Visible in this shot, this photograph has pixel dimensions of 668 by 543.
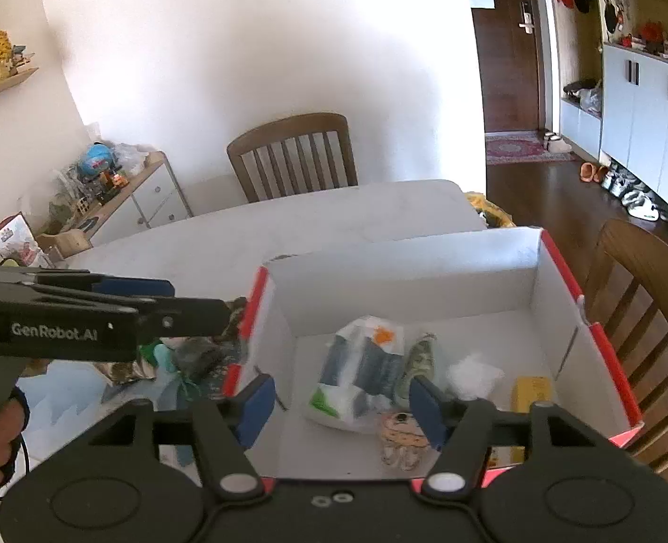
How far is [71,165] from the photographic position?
1103 millimetres

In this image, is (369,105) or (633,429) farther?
(369,105)

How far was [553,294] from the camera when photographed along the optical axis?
26.8cm

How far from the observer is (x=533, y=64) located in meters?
2.18

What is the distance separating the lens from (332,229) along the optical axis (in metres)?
0.56

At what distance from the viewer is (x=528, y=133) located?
98.60 inches

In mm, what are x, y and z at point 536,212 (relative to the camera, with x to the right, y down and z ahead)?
(1128, -352, 1734)

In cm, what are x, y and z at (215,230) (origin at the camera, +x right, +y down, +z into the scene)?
(-23.1, -8.3, 66.4)

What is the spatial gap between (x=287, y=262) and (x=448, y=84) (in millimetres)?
1111

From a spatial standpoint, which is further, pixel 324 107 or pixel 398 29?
pixel 324 107

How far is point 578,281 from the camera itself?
1.30 meters

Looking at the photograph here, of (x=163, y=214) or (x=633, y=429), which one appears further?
(x=163, y=214)

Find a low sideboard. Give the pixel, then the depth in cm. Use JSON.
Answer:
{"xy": [134, 199], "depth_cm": 109.2}

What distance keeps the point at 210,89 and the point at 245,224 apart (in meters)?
0.83

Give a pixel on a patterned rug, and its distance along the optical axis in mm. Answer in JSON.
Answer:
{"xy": [516, 148], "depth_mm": 2351}

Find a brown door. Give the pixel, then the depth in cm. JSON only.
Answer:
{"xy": [510, 48], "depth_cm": 213.1}

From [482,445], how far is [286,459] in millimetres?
262

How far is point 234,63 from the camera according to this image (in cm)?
107.9

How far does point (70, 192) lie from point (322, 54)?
3.401ft

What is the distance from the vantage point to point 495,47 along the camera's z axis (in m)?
2.15
